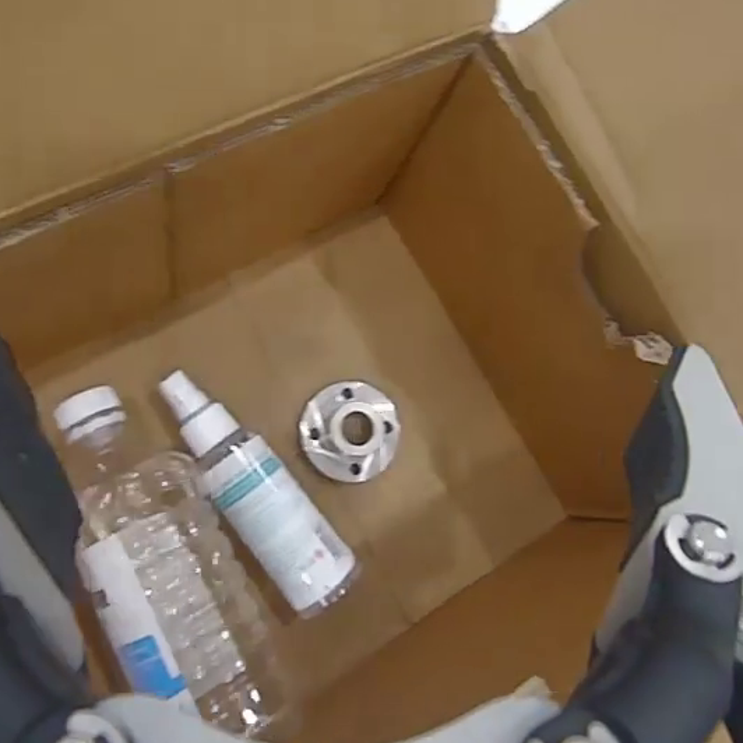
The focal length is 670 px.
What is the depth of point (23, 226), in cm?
22.3
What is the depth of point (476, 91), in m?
0.29
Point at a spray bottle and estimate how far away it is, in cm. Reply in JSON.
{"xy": [268, 496], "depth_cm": 32.0}
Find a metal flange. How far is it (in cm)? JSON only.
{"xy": [348, 433], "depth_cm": 36.6}
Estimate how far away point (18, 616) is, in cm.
7.4
